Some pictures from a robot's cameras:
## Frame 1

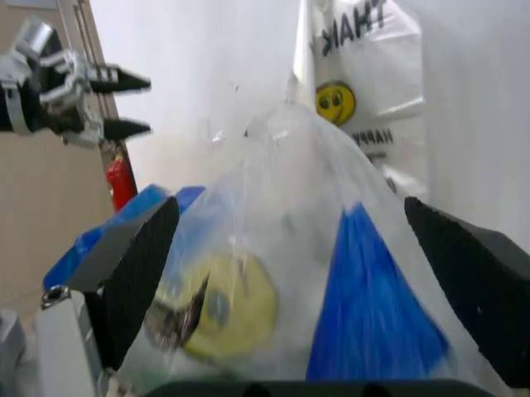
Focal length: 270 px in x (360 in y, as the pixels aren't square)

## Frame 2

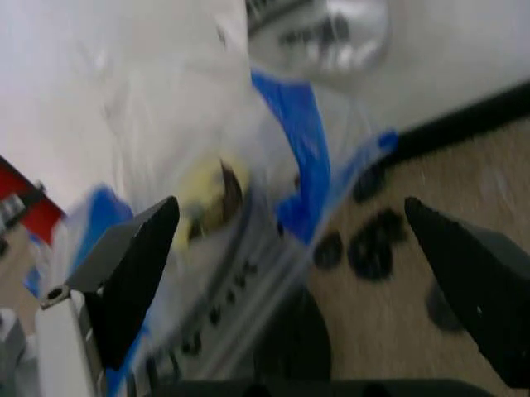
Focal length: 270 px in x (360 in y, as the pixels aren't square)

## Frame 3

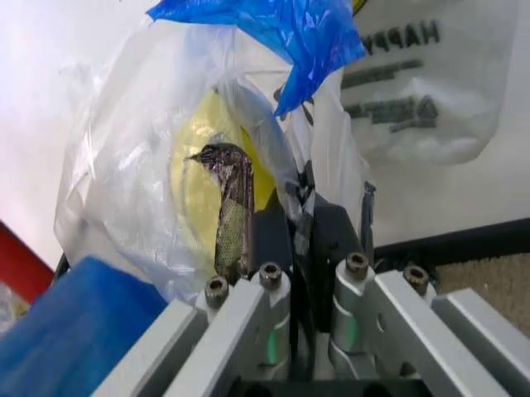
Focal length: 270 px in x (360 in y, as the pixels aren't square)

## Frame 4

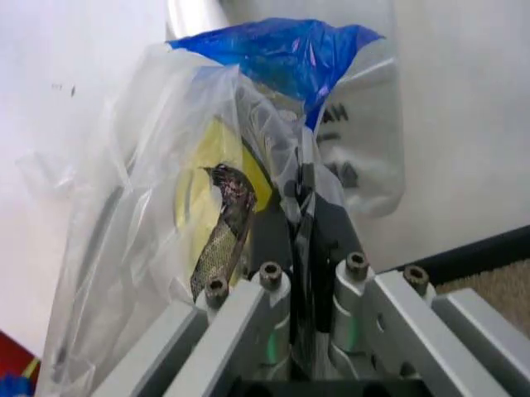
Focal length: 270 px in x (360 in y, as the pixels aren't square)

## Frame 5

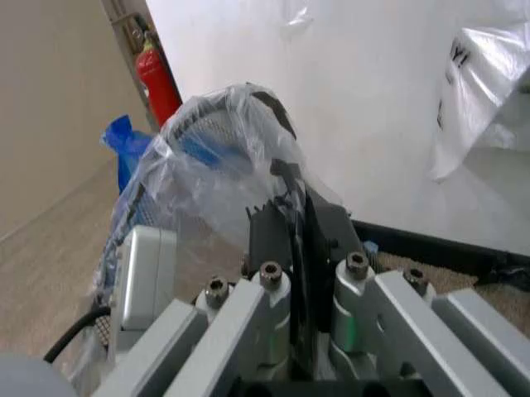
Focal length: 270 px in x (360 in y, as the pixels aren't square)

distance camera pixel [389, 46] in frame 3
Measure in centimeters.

Roughly 28.3 centimeters.

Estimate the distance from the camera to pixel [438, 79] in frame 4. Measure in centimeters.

Roughly 30.5 centimeters.

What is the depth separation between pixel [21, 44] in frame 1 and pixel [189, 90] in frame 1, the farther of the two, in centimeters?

Roughly 41.4 centimeters.

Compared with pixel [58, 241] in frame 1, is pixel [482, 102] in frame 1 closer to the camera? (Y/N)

Y.

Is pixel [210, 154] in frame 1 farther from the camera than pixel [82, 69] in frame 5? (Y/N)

N.

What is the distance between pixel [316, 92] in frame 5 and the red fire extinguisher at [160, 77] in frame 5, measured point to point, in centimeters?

Roughly 56.7 centimeters.

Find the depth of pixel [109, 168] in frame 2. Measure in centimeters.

Roughly 66.9 centimeters.

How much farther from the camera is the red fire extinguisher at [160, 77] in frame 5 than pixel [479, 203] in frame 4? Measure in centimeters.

48.8 centimeters.

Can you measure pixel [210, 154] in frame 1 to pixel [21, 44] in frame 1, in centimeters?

Roughly 44.2 centimeters.

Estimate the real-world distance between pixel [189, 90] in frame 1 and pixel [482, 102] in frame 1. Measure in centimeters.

Roughly 61.8 centimeters.

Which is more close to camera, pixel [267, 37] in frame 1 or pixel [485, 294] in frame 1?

Pixel [485, 294] in frame 1.

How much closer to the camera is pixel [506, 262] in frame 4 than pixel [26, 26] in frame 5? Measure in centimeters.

129.8 centimeters.

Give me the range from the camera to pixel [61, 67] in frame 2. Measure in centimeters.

Roughly 51.7 centimeters.

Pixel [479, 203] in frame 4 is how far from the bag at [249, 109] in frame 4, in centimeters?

Roughly 40.0 centimeters.

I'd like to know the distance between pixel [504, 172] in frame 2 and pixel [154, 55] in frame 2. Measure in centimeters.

Roughly 57.6 centimeters.

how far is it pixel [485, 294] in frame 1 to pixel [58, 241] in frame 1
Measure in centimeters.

Roughly 265.3 centimeters.

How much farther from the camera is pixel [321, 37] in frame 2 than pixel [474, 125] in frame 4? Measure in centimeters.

6.0 centimeters.

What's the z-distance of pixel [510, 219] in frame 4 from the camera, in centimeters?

Roughly 38.6 centimeters.

